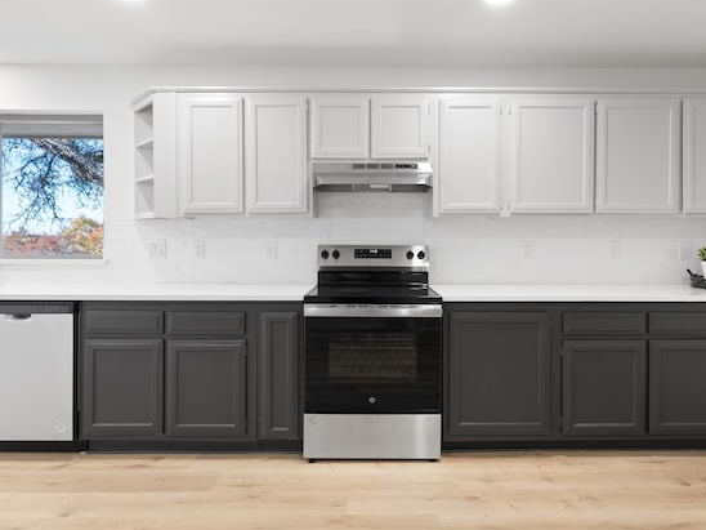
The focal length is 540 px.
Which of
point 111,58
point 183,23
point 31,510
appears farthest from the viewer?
point 111,58

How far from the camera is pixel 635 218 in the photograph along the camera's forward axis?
3.71 meters

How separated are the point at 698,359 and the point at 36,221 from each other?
4495mm

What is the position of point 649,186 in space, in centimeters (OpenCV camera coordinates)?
(192, -51, 338)

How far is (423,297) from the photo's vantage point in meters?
3.06

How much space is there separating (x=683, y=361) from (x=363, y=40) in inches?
106

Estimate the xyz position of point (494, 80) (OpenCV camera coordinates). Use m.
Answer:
(0.99, -1.29, 3.68)

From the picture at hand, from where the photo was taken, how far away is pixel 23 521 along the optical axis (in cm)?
246

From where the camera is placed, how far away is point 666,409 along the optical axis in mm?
3080

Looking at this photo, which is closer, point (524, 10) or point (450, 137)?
point (524, 10)

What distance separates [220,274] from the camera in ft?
12.5

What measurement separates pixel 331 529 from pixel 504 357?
1358mm

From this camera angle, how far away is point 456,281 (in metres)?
3.77

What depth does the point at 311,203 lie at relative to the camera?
11.3 ft

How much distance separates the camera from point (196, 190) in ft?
11.4

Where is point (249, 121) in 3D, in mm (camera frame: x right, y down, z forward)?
(-663, -918, 3428)

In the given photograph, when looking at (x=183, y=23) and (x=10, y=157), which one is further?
(x=10, y=157)

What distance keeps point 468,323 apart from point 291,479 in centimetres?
128

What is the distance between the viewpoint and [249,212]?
3471mm

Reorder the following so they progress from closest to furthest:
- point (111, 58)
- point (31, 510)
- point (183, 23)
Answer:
point (31, 510) < point (183, 23) < point (111, 58)

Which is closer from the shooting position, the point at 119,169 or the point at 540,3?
the point at 540,3

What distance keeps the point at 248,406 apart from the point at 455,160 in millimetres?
1975

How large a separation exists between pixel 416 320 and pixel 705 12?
228cm
